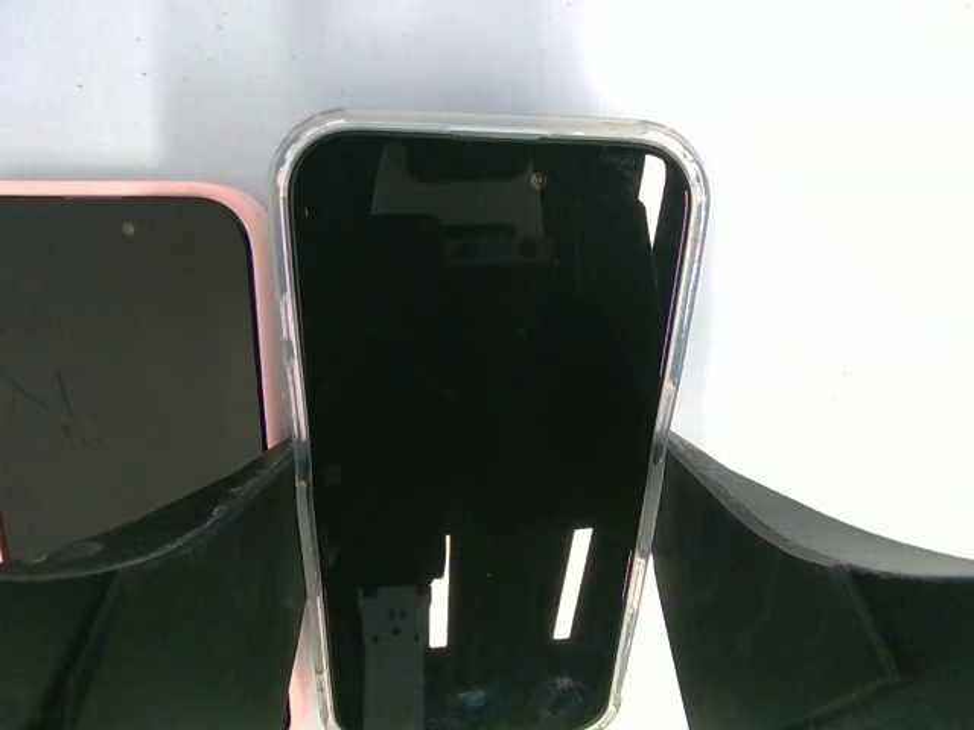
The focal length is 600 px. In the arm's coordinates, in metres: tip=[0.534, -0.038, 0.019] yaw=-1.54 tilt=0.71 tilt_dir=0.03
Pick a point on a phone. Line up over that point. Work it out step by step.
Phone: pixel (489, 274)
Where the gripper would land: (484, 440)
Gap right in the picture ≈ 0.002 m
Gap up in the picture ≈ 0.042 m
Picture right, in the arm's axes = (cos(yaw), sin(yaw)) = (cos(-1.54), sin(-1.54)) = (0.031, -1.000)
Picture up, in the arm's axes = (-sin(yaw), cos(yaw)) = (1.000, 0.031)
Move = gap right * picture right + gap up * picture up = 0.002 * (0.031, -1.000) + 0.042 * (1.000, 0.031) = (0.042, -0.001) m
Goal = tip + move = (0.534, -0.038) + (0.042, -0.001) = (0.576, -0.039) m
Length of the move = sqrt(0.042^2 + (-0.001)^2) = 0.042 m
Lined up already (within 0.02 m)? 0.042 >= 0.02, so no
